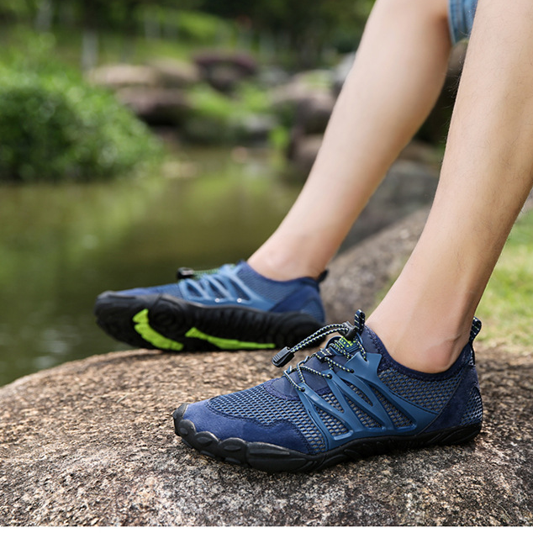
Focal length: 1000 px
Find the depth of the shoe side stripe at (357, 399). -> approximately 887 millimetres
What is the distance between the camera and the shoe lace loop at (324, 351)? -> approximately 913 millimetres
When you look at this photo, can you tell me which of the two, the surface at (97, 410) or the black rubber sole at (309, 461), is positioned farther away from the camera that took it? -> the surface at (97, 410)
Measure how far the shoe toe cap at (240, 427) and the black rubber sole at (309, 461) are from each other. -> approximately 67 millimetres
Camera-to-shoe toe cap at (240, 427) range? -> approximately 864 millimetres
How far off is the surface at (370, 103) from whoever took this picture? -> approximately 1121 millimetres
